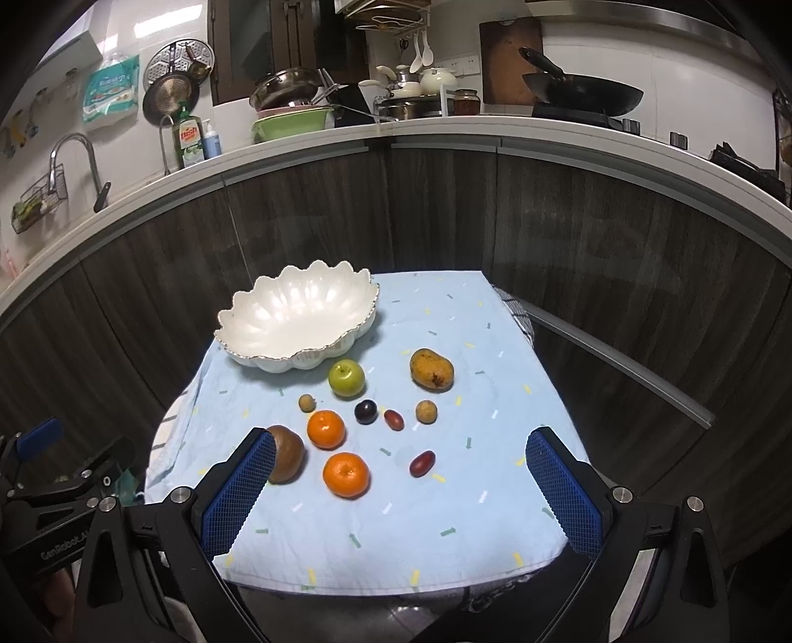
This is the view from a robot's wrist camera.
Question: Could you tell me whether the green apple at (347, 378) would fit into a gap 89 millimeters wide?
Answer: Yep

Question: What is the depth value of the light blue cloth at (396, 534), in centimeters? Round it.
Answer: 25 centimeters

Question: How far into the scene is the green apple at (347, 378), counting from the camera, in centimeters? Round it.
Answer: 38 centimeters

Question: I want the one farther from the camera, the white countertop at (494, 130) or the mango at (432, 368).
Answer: The white countertop

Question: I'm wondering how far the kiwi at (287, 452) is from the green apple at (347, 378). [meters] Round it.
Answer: 0.12 meters

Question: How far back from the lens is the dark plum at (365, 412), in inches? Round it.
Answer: 14 inches

